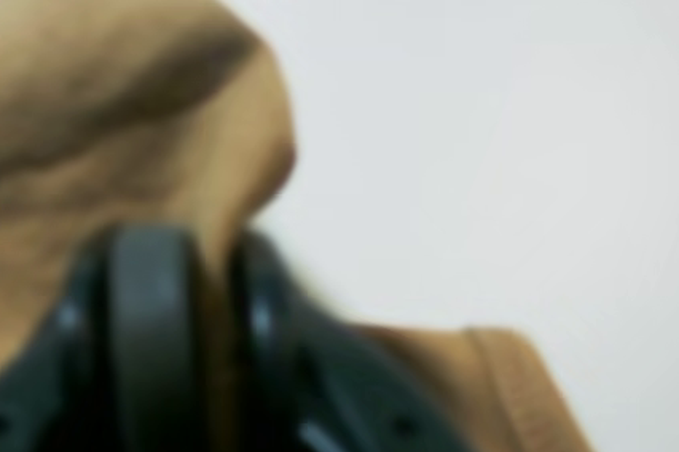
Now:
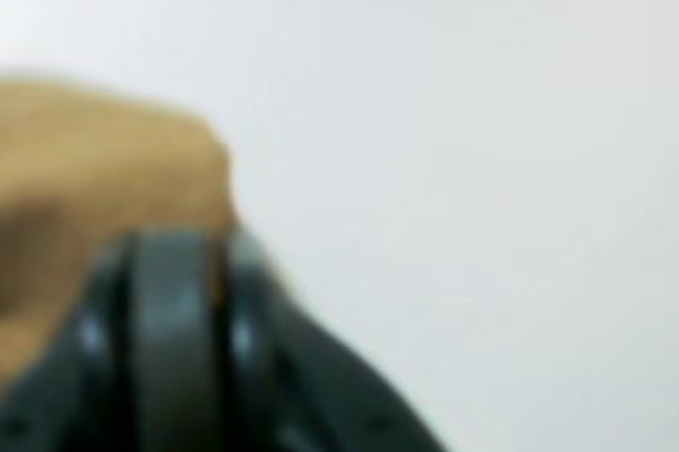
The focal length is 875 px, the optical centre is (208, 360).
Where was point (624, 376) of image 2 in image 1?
[609, 266]
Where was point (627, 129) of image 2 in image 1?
[573, 41]
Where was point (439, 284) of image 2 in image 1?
[406, 187]
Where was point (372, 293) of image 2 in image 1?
[339, 198]
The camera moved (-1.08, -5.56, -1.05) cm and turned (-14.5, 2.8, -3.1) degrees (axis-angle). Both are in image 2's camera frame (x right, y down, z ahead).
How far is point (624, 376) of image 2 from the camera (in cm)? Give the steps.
Same point in image 1: (609, 266)
Lens distortion: small
Corrected for the turn = (609, 266) rotated by (14.5, -2.8, 3.1) degrees = (590, 58)
Shift in y = 58 - 376 = -318 px
Pixels from centre = 58 - 360 = -302 px
Depth = (focal length * move down - pixels from centre * move ahead) / shift = (875 * (-5.56) - (-302) * (-1.05)) / (-318) = (-4865 - 317.1) / (-318) = -5182.1 / (-318) = 16.3 cm
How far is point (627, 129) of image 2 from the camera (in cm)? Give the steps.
Same point in image 1: (573, 41)
Lens distortion: small
Corrected for the turn = (573, 41) rotated by (14.5, -2.8, 3.1) degrees = (594, -208)
Shift in y = -208 - 129 = -337 px
Pixels from centre = -208 - 360 = -568 px
Depth = (focal length * move down - pixels from centre * move ahead) / shift = (875 * (-5.56) - (-568) * (-1.05)) / (-337) = (-4865 - 596.4) / (-337) = -5461.4 / (-337) = 16.2 cm
